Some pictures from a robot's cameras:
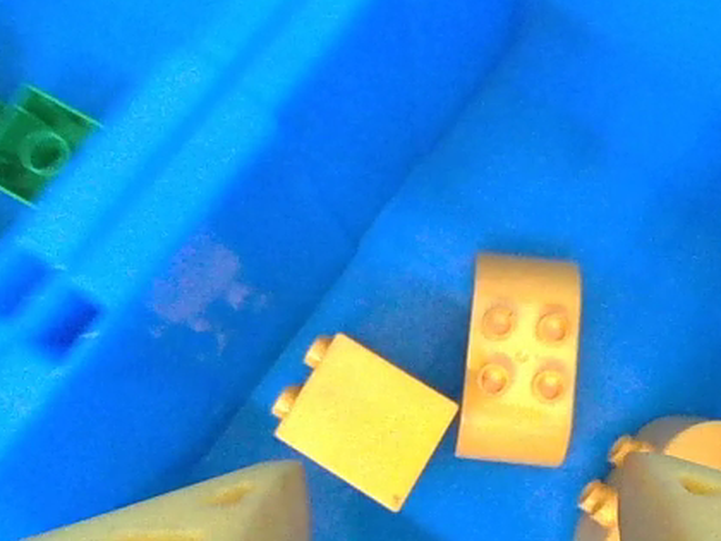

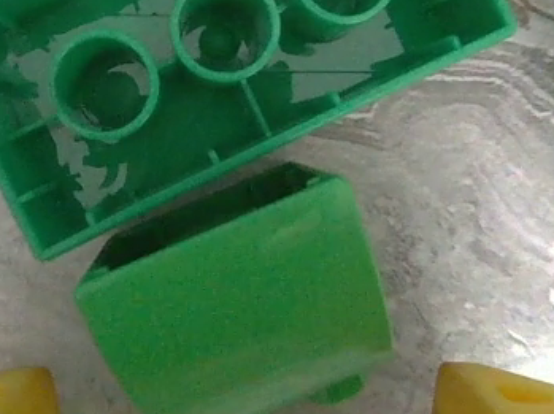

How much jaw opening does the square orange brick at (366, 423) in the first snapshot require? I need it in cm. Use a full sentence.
The square orange brick at (366, 423) in the first snapshot has a width of 3.8 centimetres.
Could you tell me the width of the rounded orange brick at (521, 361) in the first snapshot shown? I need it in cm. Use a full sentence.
Edge to edge, the rounded orange brick at (521, 361) in the first snapshot shown spans 3.2 centimetres.
